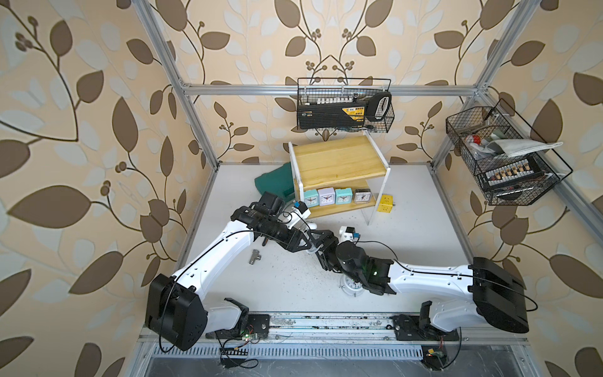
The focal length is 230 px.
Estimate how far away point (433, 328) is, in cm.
63.2
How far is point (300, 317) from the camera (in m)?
0.784
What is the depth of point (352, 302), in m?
0.801
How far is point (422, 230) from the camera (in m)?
0.988
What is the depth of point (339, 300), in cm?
82.0
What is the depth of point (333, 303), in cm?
81.1
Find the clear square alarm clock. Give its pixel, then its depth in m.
(363, 195), 0.847 m
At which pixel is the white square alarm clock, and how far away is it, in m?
(326, 196), 0.844 m
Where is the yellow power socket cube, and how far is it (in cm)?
(386, 204), 100.2 cm
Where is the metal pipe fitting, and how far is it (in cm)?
(256, 255), 89.8 cm
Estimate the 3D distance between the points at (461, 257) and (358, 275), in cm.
58.5
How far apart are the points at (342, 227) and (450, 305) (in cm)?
34.7
